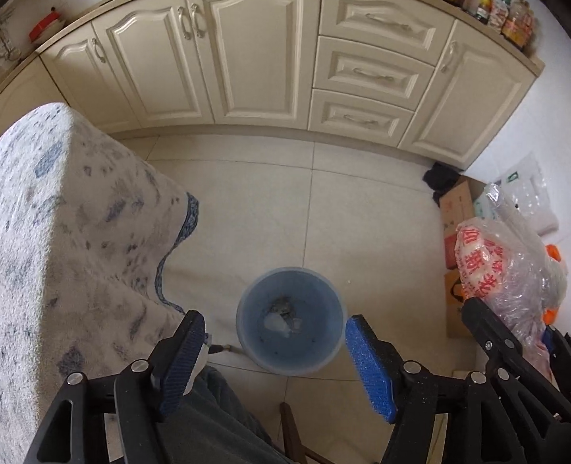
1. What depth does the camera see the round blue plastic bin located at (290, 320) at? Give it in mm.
Depth: 728mm.
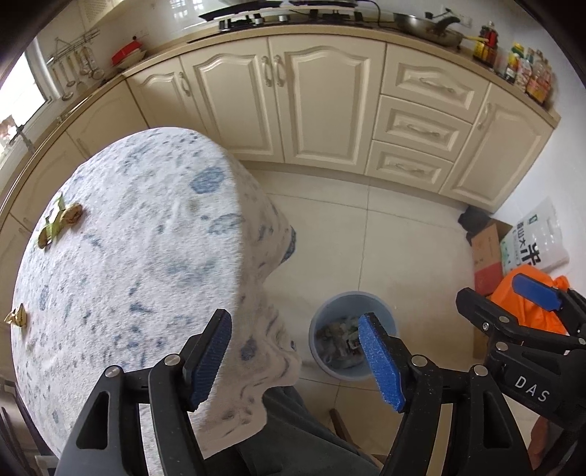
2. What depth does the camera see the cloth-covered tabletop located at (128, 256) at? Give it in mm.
Depth: 186mm.
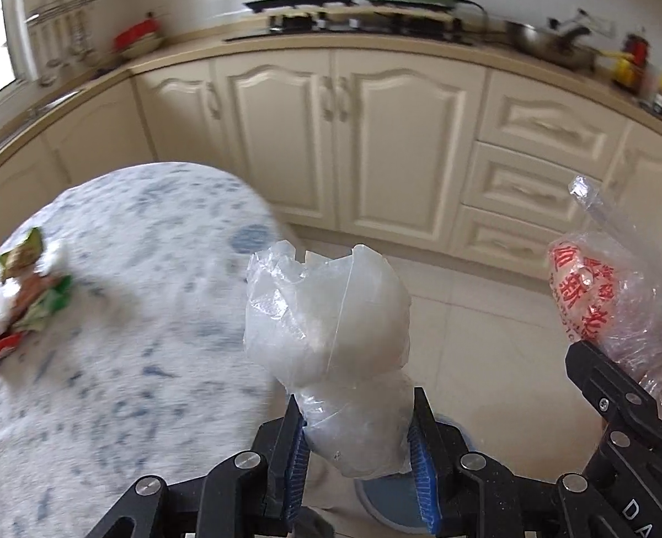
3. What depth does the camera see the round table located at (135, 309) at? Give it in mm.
Depth: 273mm.
